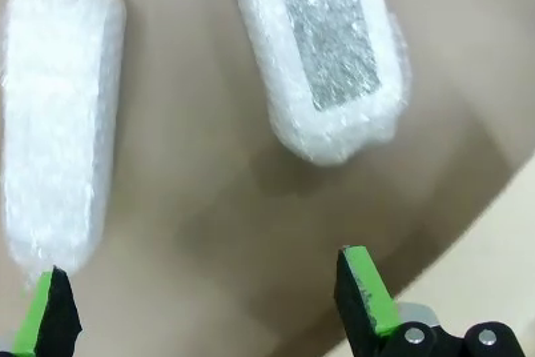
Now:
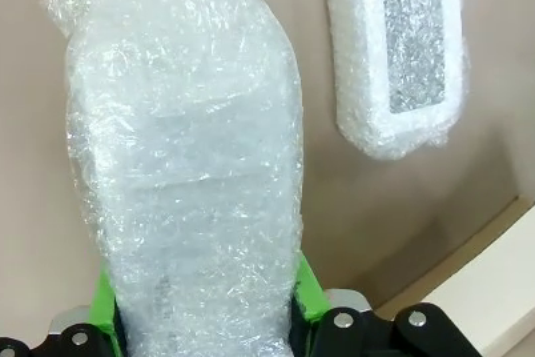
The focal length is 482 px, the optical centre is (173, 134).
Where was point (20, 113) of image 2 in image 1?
out of view
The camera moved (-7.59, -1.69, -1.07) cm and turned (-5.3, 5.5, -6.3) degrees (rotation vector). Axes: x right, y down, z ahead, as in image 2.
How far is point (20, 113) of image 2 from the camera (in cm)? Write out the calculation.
In image 1: out of view, so can't triangulate
Depth ≈ 31.0 cm
